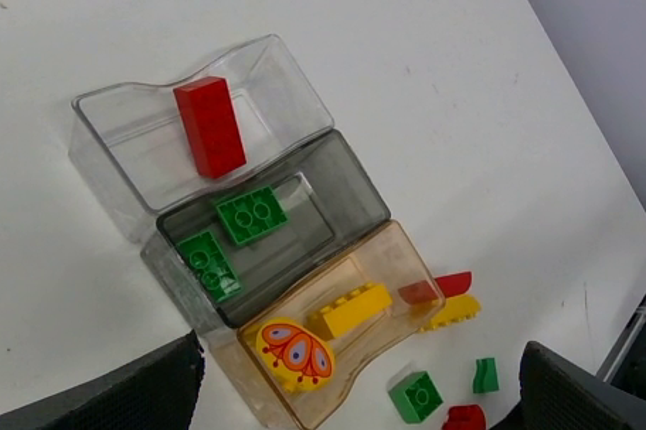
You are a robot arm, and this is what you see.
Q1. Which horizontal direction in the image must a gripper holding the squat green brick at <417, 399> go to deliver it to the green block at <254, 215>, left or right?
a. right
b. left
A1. b

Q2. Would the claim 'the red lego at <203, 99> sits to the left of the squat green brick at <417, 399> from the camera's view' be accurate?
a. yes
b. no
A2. a

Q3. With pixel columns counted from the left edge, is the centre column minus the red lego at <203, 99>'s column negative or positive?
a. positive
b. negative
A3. a

